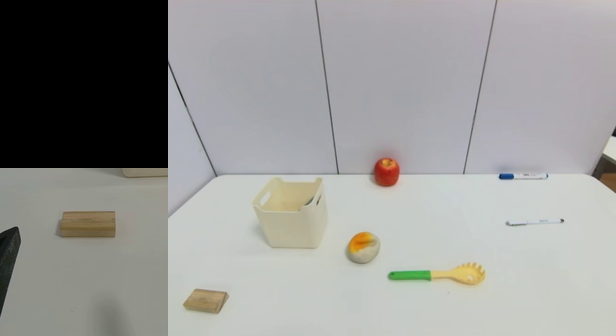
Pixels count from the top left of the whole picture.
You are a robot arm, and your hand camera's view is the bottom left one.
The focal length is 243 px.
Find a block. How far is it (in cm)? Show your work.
Location: (87, 224)
Opposite edges: (59, 224), (115, 224)
Span in the image = 115 - 59 = 56 px
Actual span: about 6.4 cm
Distance = focal length * actual span / span in the image = 243 * 6.4 / 56 = 27.8 cm
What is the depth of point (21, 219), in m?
0.311
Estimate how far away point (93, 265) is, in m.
0.247
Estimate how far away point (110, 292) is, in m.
0.221
